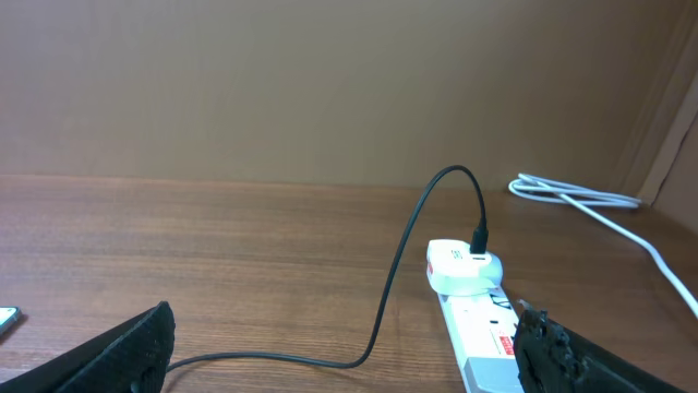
The camera is separated from the spot at 552,145 by 61.9 cm.
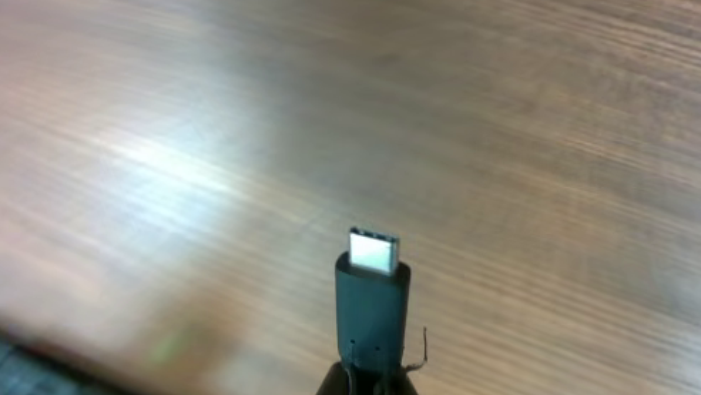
The camera is separated from the spot at 633,3 by 17.4 cm.
